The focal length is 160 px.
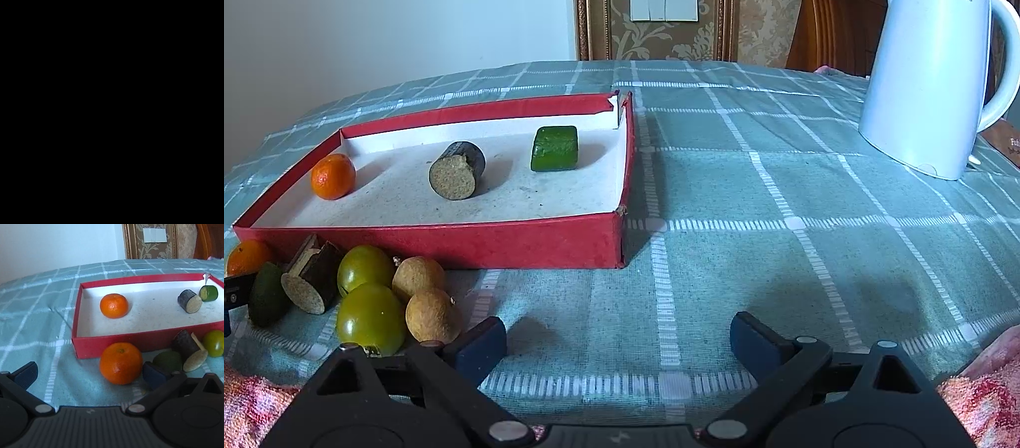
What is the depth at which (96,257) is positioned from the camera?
0.813m

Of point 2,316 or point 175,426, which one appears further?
point 2,316

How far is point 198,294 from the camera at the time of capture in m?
0.309

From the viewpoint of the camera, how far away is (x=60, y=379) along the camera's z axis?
16.6 cm

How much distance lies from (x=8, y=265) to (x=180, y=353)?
0.876m

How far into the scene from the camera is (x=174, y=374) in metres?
0.100

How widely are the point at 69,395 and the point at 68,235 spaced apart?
2.683 ft

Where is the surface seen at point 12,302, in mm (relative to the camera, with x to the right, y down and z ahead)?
(-263, -88, 357)

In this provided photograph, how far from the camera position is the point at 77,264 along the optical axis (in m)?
0.799

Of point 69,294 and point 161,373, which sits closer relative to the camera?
point 161,373

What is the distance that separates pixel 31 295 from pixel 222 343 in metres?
0.433

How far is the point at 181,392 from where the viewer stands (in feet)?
0.295

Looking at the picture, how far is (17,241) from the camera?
60.0 cm

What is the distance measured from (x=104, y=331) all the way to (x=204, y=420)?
18.7 centimetres

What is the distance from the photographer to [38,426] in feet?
0.156

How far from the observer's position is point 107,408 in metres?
0.064

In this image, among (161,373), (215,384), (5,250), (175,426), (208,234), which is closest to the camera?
(175,426)

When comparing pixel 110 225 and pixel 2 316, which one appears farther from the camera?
pixel 110 225

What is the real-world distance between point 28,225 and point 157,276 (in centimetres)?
71.4

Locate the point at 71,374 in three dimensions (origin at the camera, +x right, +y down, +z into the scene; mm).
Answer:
(-45, 44, 172)

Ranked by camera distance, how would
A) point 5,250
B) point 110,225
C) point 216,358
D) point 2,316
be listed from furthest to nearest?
point 110,225 > point 5,250 > point 2,316 > point 216,358

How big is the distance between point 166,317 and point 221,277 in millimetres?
367

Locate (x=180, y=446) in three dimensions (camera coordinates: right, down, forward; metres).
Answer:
(0.025, 0.038, 0.041)
